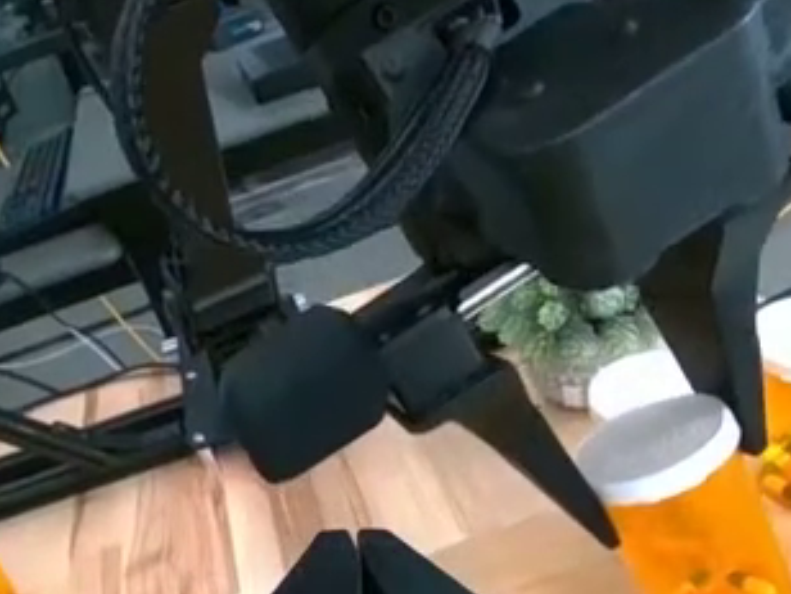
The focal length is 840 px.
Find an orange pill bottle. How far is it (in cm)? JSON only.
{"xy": [661, 461], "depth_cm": 22.1}
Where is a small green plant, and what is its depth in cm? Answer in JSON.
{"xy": [568, 330], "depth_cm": 54.5}
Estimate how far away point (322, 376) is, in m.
0.203
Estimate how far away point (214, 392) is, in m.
0.713
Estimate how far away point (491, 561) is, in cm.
32.6
